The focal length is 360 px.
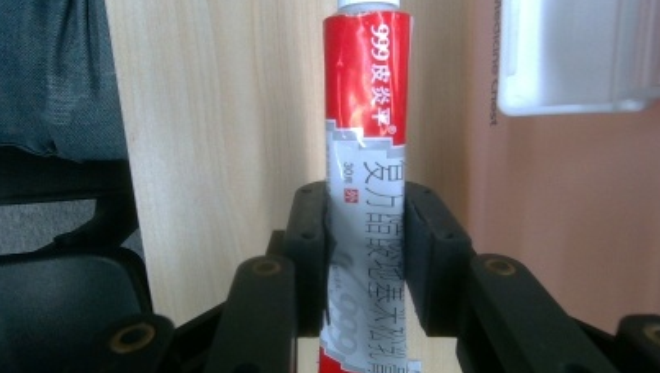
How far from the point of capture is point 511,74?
0.291ft

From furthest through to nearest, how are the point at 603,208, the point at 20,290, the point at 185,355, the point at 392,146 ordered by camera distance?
the point at 603,208, the point at 20,290, the point at 392,146, the point at 185,355

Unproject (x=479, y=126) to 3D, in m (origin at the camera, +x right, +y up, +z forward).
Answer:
(0.082, 0.033, 0.194)

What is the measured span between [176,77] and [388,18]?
0.141 metres

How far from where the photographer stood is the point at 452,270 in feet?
0.236

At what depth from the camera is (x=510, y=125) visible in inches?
7.65

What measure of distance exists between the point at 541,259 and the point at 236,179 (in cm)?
18.4

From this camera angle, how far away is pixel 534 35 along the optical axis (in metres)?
0.086

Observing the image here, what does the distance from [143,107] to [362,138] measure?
0.149 m

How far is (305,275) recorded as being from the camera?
72 millimetres

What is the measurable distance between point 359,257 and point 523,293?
1.47 inches

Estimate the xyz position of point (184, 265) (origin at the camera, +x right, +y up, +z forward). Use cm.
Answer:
(-8.3, -4.6, 20.3)

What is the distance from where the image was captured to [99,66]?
0.234 meters

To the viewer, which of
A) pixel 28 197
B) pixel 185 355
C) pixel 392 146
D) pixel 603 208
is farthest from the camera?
pixel 28 197

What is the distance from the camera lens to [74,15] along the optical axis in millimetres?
229

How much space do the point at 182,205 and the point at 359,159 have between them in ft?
0.471

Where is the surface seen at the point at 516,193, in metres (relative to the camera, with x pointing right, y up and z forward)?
(0.107, -0.004, 0.202)

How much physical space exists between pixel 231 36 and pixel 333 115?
123 millimetres

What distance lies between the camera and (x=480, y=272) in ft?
0.218

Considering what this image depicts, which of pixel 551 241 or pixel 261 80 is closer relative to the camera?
pixel 261 80

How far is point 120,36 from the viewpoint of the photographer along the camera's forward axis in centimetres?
17.8

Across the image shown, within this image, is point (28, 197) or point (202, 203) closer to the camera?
point (202, 203)
